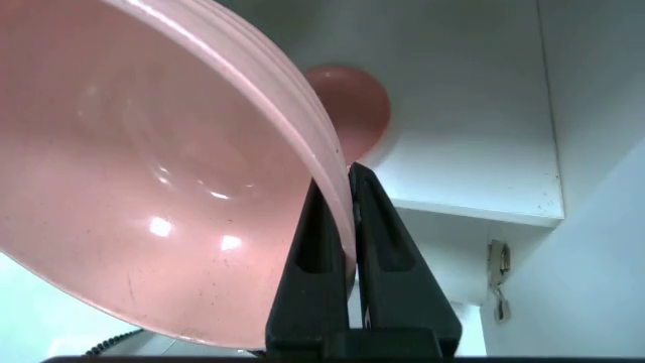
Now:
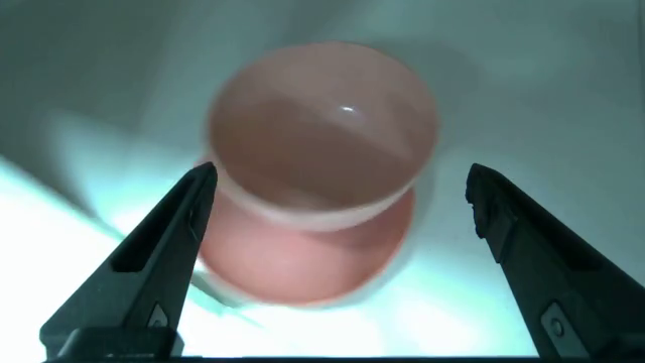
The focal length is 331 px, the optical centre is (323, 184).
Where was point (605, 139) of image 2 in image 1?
[504, 49]
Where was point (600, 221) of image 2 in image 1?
[505, 94]
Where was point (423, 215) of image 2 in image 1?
[396, 117]
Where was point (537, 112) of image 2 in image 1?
[460, 43]
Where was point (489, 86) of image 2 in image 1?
[426, 35]
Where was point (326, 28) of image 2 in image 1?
[309, 24]
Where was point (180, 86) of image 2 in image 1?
hidden
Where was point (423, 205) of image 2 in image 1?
[395, 111]
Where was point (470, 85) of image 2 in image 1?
[414, 37]
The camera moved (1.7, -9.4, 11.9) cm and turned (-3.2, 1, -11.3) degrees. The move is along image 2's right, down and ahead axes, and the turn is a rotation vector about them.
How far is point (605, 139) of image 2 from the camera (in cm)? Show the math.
In image 1: (504, 49)
Lens distortion: small
Without the rotation = (504, 49) rotated by (3.2, -1, 11.3) degrees = (525, 67)
Shift in x = 525 - 605 = -80 px
Pixels from centre = 525 - 323 = 202 px
Depth = (focal length · move right - pixels from centre · move ahead) / shift = (331 · 1.7 - 202 · 11.9) / (-80) = (562.7 - 2403.8) / (-80) = -1841.1 / (-80) = 23.0 cm
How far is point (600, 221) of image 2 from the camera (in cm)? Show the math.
In image 1: (505, 94)
Lens distortion: small
Without the rotation = (505, 94) rotated by (3.2, -1, 11.3) degrees = (516, 112)
Shift in y = 112 - 221 = -109 px
Pixels from centre = 112 - 184 = -72 px
Depth = (focal length · move down - pixels from centre · move ahead) / shift = (331 · (-9.4) - (-72) · 11.9) / (-109) = (-3111.4 - (-856.8)) / (-109) = -2254.6 / (-109) = 20.7 cm
